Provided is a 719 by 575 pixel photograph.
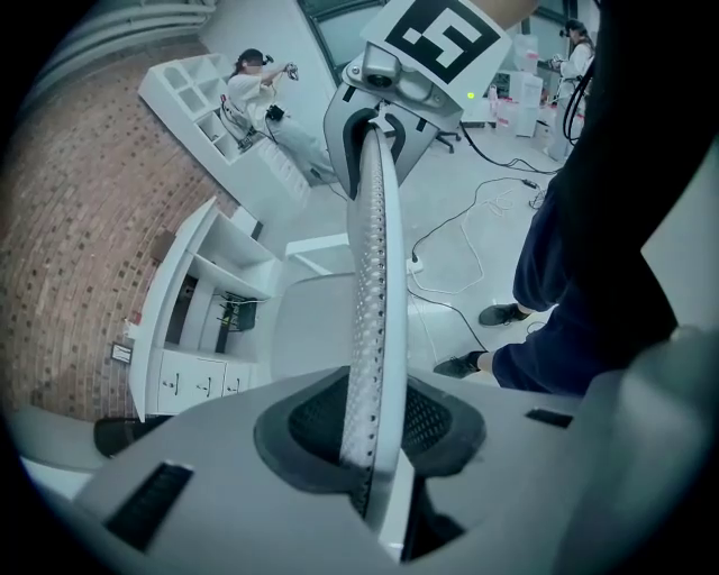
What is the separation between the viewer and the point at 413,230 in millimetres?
1085

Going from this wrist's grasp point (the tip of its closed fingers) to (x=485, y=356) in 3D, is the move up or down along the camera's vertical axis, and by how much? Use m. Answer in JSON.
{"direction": "down", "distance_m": 0.220}

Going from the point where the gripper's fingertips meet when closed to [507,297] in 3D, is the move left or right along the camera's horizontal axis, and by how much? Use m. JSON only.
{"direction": "right", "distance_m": 0.777}

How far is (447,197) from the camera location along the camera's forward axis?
1126mm

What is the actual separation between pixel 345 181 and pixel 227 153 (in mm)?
1828

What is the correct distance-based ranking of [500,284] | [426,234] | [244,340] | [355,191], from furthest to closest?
[244,340] → [426,234] → [500,284] → [355,191]

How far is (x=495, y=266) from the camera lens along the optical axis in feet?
2.714

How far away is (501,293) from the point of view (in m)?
0.766

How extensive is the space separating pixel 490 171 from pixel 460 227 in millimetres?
804

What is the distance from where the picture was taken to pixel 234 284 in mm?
1027

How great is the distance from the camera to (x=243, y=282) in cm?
98.5

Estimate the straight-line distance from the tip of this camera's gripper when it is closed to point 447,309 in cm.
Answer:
84.6

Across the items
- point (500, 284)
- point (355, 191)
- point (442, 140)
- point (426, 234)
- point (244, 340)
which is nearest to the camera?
point (355, 191)

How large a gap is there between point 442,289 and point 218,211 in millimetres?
1388

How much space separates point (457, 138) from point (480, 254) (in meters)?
1.612

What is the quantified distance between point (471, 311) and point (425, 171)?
4.230ft

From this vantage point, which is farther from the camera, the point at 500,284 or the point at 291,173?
the point at 291,173

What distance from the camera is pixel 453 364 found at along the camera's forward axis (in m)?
0.670

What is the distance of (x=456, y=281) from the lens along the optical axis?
869 millimetres

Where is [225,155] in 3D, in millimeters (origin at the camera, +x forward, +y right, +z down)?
(1035, -1216, -1156)

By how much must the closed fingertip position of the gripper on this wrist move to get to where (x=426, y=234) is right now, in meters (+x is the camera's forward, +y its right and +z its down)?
(0.937, 0.416, -0.388)

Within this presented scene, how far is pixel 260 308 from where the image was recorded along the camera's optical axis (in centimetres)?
124.8

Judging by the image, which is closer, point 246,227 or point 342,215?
point 342,215

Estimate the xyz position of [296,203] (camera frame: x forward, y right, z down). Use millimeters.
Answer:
(1476, -632, -782)

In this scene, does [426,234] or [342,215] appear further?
[342,215]

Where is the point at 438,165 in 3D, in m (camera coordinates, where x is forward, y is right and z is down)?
(1.305, 0.715, -1.114)

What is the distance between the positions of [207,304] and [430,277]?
5.264 feet
